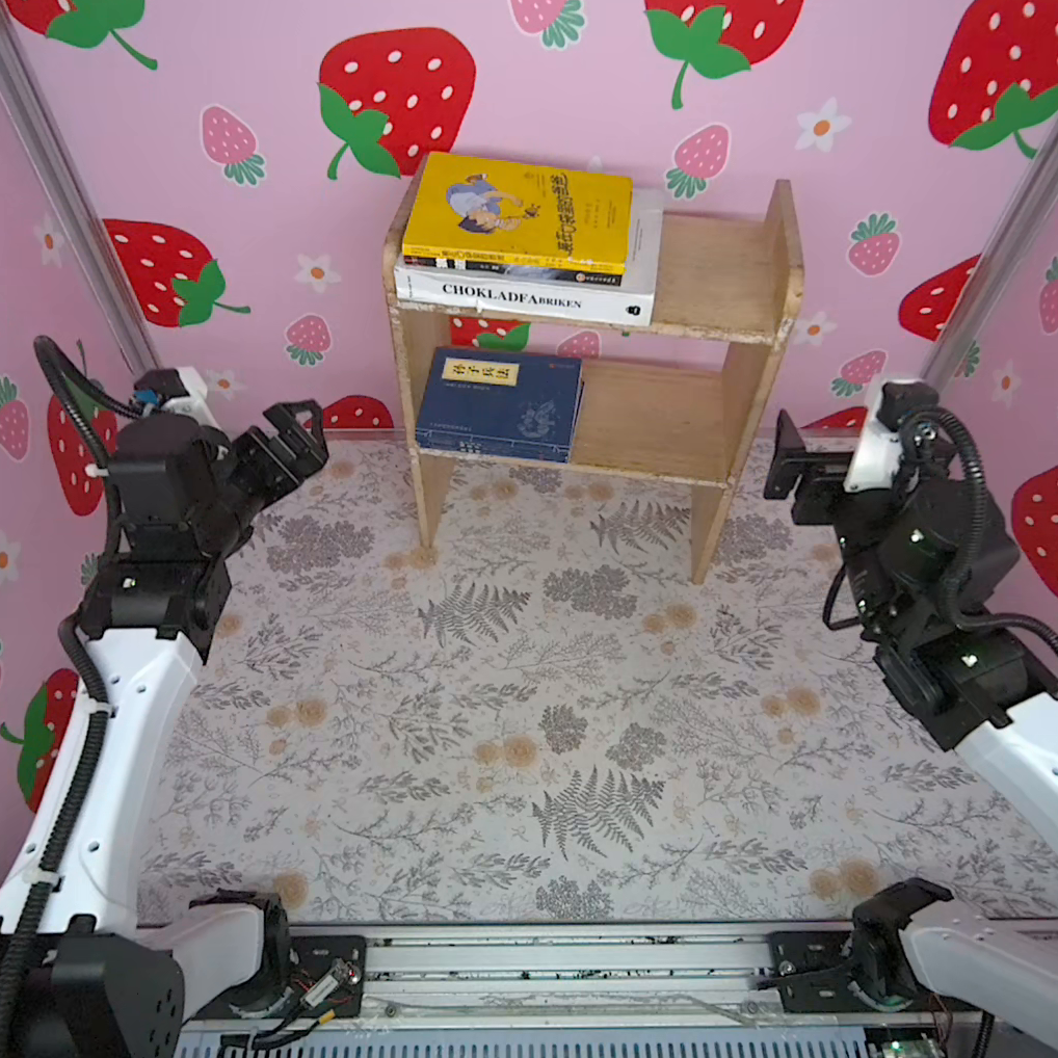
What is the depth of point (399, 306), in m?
0.775
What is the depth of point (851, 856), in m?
0.832
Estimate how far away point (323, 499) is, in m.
1.160
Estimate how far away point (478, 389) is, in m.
0.925
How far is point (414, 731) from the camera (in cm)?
92.3
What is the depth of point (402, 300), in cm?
76.9
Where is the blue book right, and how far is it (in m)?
(516, 405), 0.913 m
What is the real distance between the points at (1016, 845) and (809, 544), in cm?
43.6
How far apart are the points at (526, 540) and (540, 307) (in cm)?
44.2
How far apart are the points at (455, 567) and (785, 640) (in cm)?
45.7
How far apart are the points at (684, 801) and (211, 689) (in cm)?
59.4
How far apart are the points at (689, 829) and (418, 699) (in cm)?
35.2
